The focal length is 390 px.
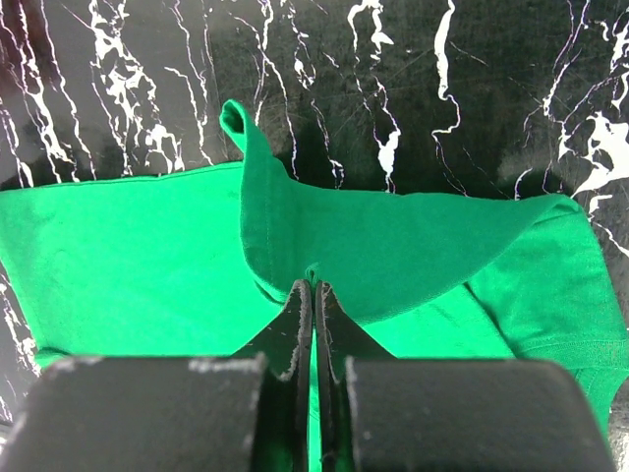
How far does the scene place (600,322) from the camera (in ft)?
0.765

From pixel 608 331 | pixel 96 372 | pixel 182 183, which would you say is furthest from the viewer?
pixel 182 183

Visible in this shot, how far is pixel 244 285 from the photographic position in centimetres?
33.2

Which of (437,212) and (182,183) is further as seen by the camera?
(182,183)

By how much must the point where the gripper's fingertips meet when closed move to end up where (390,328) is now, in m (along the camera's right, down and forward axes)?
(0.056, 0.047, 0.140)

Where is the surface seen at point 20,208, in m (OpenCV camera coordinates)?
(-0.320, -0.034, 0.408)

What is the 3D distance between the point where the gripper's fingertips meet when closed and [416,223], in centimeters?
11.3

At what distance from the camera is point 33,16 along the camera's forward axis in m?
0.325

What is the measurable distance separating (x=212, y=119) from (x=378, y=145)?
131mm

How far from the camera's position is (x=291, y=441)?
0.201 feet

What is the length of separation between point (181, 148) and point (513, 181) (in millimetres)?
248

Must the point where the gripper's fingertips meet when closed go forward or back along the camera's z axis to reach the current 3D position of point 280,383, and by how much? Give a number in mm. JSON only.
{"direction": "back", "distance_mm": 107}

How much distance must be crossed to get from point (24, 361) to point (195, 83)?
0.463 meters

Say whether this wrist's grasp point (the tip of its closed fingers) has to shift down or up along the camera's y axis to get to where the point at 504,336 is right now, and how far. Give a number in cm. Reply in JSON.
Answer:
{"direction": "down", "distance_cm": 4.6}

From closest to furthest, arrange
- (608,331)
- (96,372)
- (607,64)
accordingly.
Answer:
(96,372) → (607,64) → (608,331)

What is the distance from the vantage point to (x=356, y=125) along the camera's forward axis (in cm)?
25.8

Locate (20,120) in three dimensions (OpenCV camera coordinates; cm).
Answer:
(-28.9, -11.6, 36.9)

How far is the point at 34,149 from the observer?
14.72 inches

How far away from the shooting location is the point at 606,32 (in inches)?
7.79

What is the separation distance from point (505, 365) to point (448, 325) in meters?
0.256

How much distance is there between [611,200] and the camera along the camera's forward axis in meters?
0.219

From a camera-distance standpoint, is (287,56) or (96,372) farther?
(287,56)

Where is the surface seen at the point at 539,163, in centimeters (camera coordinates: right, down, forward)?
(13.1, -4.5, 22.7)

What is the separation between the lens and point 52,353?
1.530 feet

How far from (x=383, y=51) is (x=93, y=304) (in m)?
0.382

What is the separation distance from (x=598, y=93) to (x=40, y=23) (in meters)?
0.420

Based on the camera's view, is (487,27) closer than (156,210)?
Yes
